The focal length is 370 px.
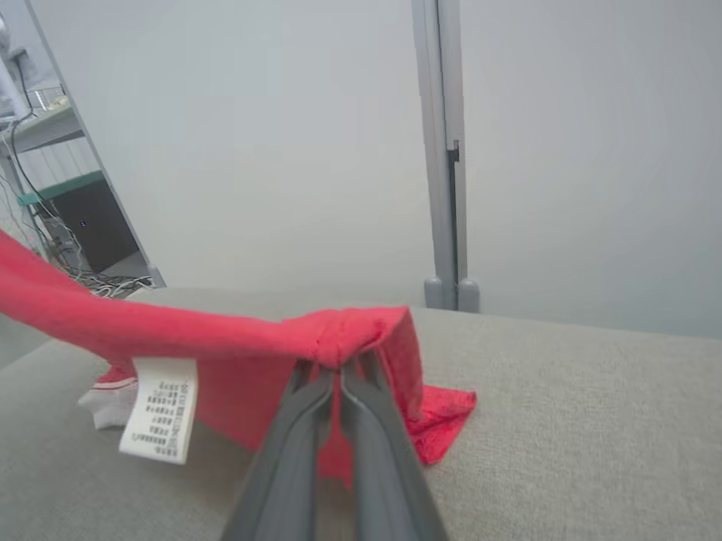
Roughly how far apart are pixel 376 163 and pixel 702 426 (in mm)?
605

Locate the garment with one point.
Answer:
[345,339]

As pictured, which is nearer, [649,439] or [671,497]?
[671,497]

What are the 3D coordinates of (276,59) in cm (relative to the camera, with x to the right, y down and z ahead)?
(-16.2, -40.0, 72.1)

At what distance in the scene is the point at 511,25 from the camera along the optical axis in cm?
55.4

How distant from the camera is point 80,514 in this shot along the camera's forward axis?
0.250 meters

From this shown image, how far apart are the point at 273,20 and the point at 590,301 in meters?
0.753

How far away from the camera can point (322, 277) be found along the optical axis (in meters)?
0.917

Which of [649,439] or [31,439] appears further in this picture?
[31,439]

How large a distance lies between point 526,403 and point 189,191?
950mm

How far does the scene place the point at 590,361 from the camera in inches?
13.16

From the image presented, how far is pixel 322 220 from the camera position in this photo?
0.841 metres

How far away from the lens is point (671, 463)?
234mm

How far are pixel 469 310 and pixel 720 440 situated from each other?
1.746ft

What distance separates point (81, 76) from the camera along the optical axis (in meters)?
0.918

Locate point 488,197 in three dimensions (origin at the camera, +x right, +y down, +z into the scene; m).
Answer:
(0.219, -0.126, 0.675)

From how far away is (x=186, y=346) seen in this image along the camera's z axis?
104 mm

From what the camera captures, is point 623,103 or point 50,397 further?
point 623,103
